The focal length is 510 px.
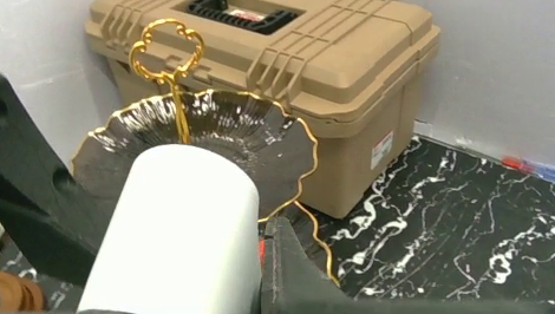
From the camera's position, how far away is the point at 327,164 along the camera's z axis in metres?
0.586

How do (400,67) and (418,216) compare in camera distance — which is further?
(418,216)

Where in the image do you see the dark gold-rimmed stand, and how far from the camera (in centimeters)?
[232,122], 40.3 centimeters

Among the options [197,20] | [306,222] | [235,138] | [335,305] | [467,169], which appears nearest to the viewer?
[335,305]

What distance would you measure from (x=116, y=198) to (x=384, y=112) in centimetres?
37.8

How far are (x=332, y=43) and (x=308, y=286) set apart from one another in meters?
0.501

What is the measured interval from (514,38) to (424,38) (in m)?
0.129

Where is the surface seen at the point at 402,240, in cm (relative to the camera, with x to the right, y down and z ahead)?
(15.3, 10.2, 62.2)

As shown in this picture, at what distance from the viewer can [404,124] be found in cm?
69.8

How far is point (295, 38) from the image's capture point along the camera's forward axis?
0.579m

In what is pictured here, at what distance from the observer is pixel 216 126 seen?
40.2 centimetres

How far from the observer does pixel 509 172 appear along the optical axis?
69.9 cm

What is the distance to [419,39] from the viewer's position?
614mm

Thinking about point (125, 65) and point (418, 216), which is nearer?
point (418, 216)

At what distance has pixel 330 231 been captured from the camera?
0.641m

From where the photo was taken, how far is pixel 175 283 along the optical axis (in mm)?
84

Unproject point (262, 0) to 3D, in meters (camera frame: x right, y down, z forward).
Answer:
(-0.019, -0.204, 0.673)

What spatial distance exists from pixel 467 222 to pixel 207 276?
60.4 cm
